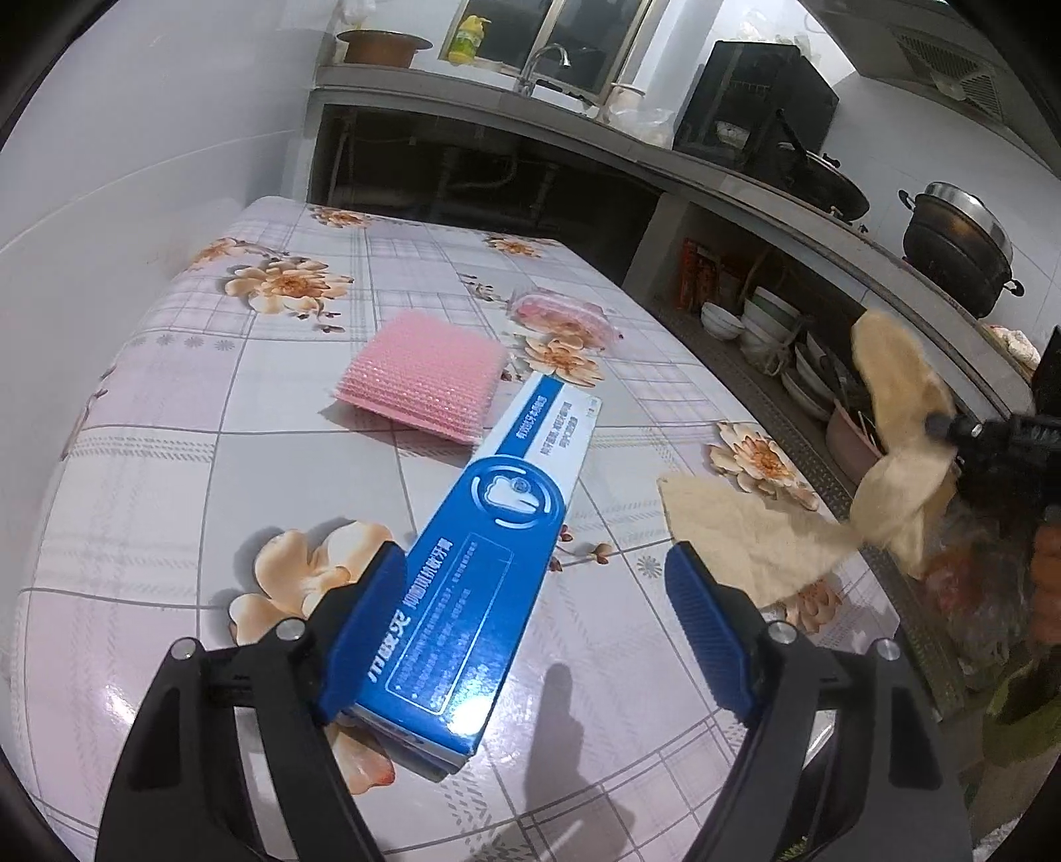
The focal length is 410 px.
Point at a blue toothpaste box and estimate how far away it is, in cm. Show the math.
Position in the image: (481, 557)
Opposite edges: (416, 541), (539, 588)
Apparent span = sqrt((539 - 416)^2 + (588 - 541)^2) = 132 px
Physical span: about 4.3 cm
Distance from the camera = focal length * physical span / apparent span = 410 * 4.3 / 132 = 13.4 cm
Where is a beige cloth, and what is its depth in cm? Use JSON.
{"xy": [764, 546], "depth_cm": 24.2}
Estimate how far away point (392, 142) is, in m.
1.045
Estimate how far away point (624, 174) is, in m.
1.171
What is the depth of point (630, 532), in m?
0.215
